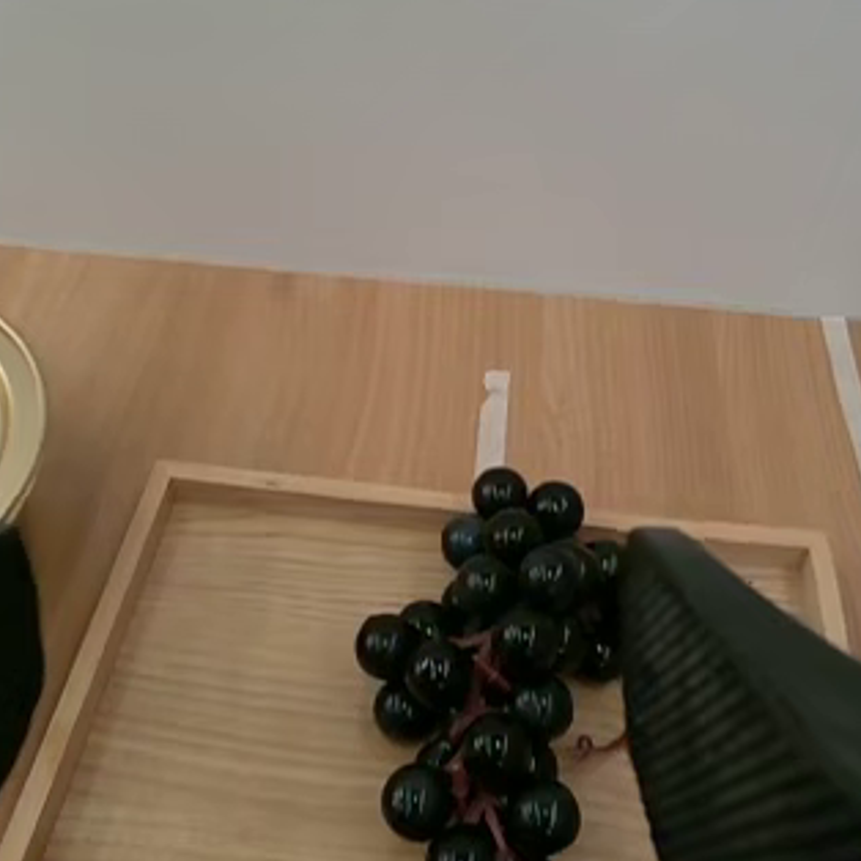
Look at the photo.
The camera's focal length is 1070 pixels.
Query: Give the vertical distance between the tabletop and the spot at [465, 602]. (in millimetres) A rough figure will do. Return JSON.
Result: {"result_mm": 46}
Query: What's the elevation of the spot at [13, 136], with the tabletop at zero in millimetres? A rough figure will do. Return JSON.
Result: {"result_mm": 68}
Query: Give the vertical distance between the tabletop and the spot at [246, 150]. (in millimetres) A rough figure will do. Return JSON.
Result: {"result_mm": 71}
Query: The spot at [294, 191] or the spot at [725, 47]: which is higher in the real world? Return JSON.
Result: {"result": "spot at [725, 47]"}
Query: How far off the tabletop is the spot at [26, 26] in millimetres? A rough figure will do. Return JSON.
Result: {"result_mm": 127}
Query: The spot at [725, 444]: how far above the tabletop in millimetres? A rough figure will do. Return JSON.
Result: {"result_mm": 0}
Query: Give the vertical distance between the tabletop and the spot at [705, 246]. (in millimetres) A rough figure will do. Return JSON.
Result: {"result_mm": 37}
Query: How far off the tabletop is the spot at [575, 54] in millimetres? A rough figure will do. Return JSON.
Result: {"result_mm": 132}
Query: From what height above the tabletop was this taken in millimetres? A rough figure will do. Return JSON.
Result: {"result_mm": 352}
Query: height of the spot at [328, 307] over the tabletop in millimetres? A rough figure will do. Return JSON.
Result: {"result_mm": 0}
